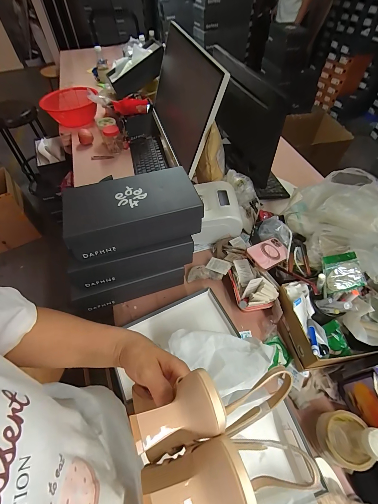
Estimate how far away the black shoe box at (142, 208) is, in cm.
57.3
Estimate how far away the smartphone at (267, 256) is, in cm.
64.3
